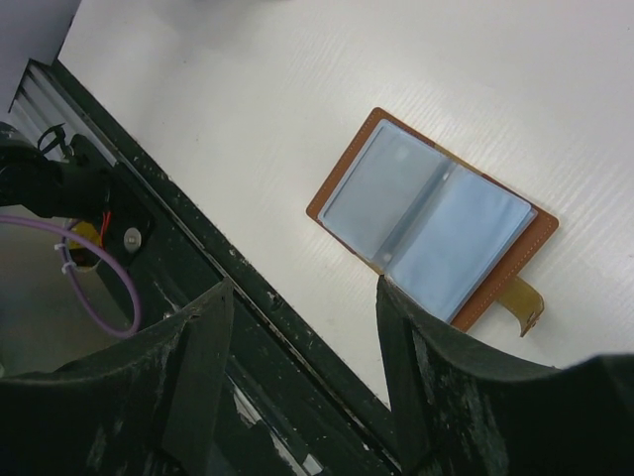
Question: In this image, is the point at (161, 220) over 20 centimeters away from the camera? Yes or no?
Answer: Yes.

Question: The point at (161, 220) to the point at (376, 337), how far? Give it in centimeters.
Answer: 26.9

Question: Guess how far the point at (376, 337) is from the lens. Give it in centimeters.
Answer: 30.2

